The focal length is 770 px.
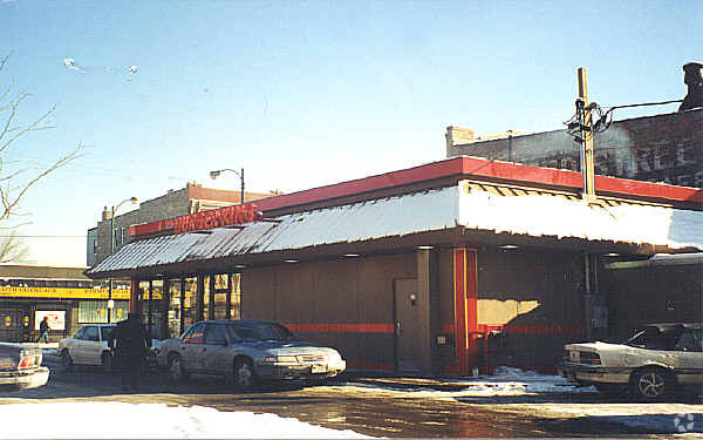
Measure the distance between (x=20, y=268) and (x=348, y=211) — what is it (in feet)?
129

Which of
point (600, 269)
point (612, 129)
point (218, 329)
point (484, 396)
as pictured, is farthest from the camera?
point (612, 129)

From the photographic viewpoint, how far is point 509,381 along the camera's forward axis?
1734 centimetres

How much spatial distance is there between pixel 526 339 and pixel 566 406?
6.71 m

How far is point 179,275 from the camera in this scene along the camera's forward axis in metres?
30.5

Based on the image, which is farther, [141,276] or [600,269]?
[141,276]

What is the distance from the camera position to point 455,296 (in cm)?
1900

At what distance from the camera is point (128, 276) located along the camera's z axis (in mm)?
32094

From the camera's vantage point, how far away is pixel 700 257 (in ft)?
66.7

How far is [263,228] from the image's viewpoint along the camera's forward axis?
25.0 m

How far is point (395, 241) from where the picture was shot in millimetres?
18844

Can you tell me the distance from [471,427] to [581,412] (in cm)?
255

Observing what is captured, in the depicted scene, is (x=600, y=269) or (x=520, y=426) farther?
(x=600, y=269)

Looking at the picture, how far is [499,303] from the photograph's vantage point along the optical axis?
19594mm

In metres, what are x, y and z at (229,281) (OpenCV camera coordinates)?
(-4.35, 2.16, 27.48)

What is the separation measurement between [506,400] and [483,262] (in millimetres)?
5783

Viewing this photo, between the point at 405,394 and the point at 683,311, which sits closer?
the point at 405,394

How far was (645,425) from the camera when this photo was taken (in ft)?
36.4

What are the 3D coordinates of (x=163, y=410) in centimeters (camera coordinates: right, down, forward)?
(-284, 286, 1167)

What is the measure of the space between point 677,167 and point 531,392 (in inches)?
801

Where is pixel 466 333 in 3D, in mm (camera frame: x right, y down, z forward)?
(2797, 2754, 18750)

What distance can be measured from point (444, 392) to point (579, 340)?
252 inches

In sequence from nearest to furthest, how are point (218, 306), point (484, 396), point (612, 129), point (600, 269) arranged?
point (484, 396), point (600, 269), point (218, 306), point (612, 129)
